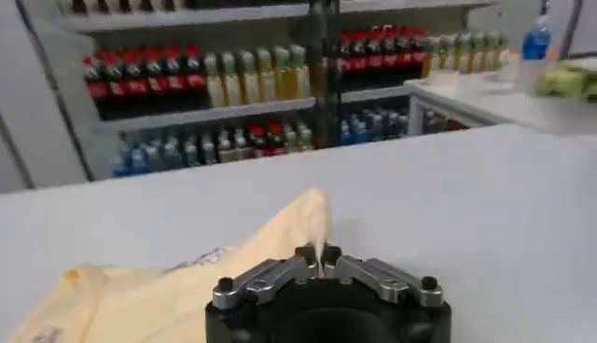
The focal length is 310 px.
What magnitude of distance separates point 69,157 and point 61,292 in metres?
1.816

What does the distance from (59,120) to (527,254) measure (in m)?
2.080

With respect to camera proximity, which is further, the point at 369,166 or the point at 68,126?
the point at 68,126

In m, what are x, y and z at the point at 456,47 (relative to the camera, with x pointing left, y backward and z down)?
(-0.722, -1.403, -0.591)

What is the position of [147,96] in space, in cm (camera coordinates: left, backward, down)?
(58.9, -119.1, -30.8)

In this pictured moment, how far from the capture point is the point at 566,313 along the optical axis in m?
0.250

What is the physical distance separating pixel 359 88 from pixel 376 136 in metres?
0.247

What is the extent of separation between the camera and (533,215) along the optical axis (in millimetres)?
370

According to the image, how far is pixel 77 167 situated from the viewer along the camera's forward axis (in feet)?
5.834

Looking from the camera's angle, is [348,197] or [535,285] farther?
[348,197]

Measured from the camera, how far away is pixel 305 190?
46.2 centimetres

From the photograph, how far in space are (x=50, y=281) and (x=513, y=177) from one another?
0.608 m

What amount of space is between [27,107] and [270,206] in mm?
1866

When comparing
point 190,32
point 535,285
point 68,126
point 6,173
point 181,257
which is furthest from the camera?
point 6,173

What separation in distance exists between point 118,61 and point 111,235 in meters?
1.013

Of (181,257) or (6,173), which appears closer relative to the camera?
(181,257)

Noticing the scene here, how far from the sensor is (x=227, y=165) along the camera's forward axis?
557 mm

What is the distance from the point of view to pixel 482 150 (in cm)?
55.3

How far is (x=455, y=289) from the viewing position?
0.915ft

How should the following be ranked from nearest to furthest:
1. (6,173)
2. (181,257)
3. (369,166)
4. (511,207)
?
1. (181,257)
2. (511,207)
3. (369,166)
4. (6,173)

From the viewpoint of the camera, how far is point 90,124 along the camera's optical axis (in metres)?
1.162

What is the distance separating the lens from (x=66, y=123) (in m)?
1.061

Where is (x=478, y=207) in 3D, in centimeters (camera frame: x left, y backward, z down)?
(-23.0, -39.4, 4.1)
